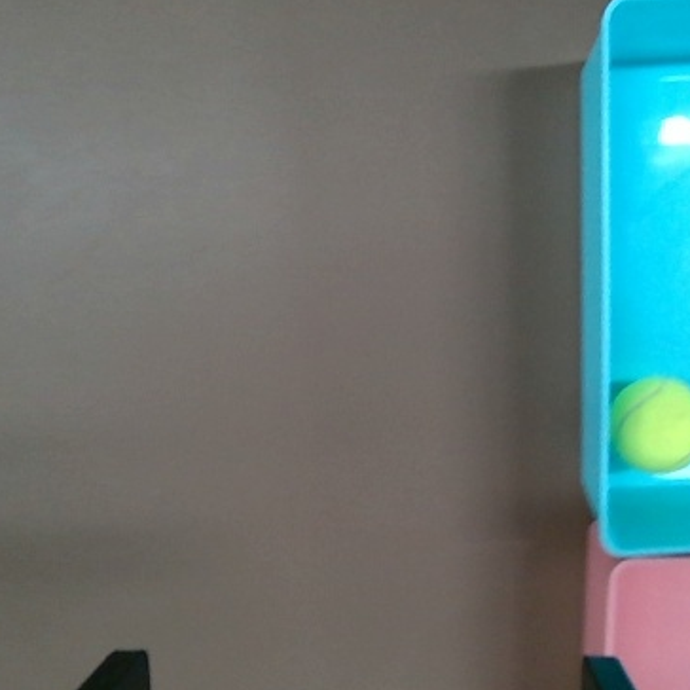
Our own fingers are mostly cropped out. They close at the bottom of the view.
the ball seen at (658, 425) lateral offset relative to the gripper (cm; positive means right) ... 17
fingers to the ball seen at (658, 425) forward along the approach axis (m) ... 0.31
